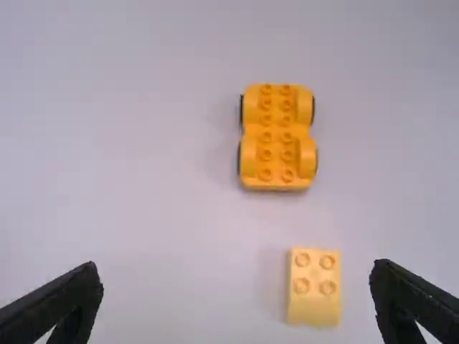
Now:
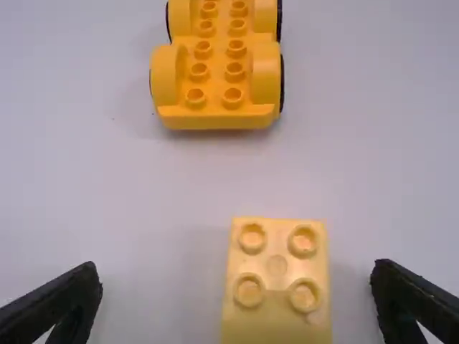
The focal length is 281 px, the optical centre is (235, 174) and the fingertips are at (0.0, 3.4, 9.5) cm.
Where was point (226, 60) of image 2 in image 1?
[282, 147]
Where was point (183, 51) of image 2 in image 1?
[257, 142]
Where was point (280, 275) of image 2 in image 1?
[317, 278]
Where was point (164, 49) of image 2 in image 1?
[248, 144]
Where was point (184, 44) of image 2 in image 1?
[255, 133]
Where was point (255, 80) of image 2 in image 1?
[301, 165]
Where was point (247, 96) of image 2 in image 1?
[296, 173]
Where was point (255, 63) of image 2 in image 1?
[302, 154]
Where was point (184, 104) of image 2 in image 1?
[260, 178]
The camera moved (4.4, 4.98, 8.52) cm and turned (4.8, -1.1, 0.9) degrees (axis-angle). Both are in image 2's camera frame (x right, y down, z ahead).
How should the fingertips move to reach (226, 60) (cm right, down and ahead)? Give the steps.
Match in image 1: (282, 147)
Lens distortion: small
Corrected for the turn = (282, 147) rotated by (-4.8, 1.1, -0.9) degrees = (287, 170)
Shift in y = 170 - 60 = 110 px
Pixels from centre = 170 - 174 = -4 px
Depth = (focal length × move down - pixels from centre × move ahead) / shift = (281 × 4.98 - (-4) × 8.52) / 110 = (1399.38 - (-34.08)) / 110 = 1433.46 / 110 = 13.0 cm
Right of the camera = (x - centre x) × depth / focal length = (226 - 235) × 13.0 / 281 = -0.4 cm
Down from the camera = (y - centre y) × depth / focal length = (60 - 174) × 13.0 / 281 = -5.3 cm
Offset = (right, down, depth) - fingertips = (-0.4, -5.3, 13.0) - (0.0, 3.4, 9.5) = (-0.4, -8.7, 3.5) cm
If I closed now, would that point be between the fingertips? no
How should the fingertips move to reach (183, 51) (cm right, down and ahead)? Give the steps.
Match in image 1: (257, 142)
Lens distortion: small
Corrected for the turn = (257, 142) rotated by (-4.8, 1.1, -0.9) degrees = (262, 165)
Shift in y = 165 - 51 = 114 px
Pixels from centre = 165 - 174 = -9 px
Depth = (focal length × move down - pixels from centre × move ahead) / shift = (281 × 4.98 - (-9) × 8.52) / 114 = (1399.38 - (-76.68)) / 114 = 1476.06 / 114 = 12.9 cm
Right of the camera = (x - centre x) × depth / focal length = (183 - 235) × 12.9 / 281 = -2.4 cm
Down from the camera = (y - centre y) × depth / focal length = (51 - 174) × 12.9 / 281 = -5.6 cm
Offset = (right, down, depth) - fingertips = (-2.4, -5.6, 12.9) - (0.0, 3.4, 9.5) = (-2.4, -9.0, 3.4) cm
If I closed now, would that point be between the fingertips? no
